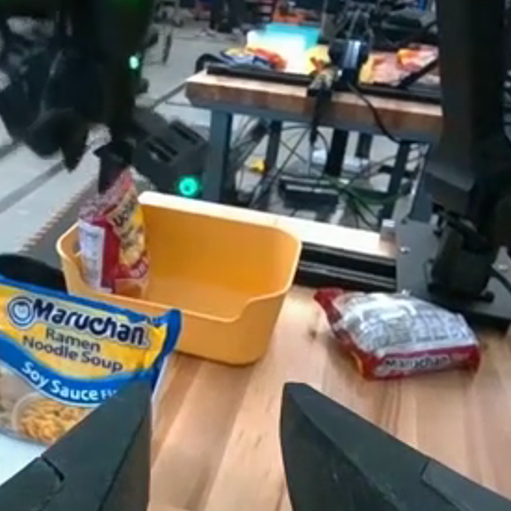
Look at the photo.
Can you estimate how long the red Maruchan noodle packet near (402, 337) is? 12 centimetres.
